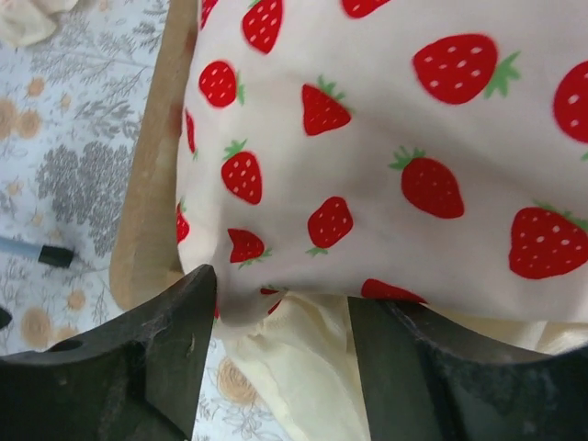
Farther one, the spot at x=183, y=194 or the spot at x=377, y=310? The spot at x=183, y=194.
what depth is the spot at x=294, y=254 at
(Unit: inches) Roughly 4.7 in.
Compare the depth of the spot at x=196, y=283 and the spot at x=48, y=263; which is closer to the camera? The spot at x=196, y=283.
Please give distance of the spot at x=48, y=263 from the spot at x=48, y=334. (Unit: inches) Roughly 2.9 in.
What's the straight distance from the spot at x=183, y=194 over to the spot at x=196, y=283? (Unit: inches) Roughly 1.7 in.
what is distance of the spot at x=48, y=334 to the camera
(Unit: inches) Roughly 14.4 in.
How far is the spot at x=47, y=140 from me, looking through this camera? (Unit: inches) Roughly 15.1 in.
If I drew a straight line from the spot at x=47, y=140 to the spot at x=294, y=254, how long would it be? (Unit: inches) Roughly 14.6 in.
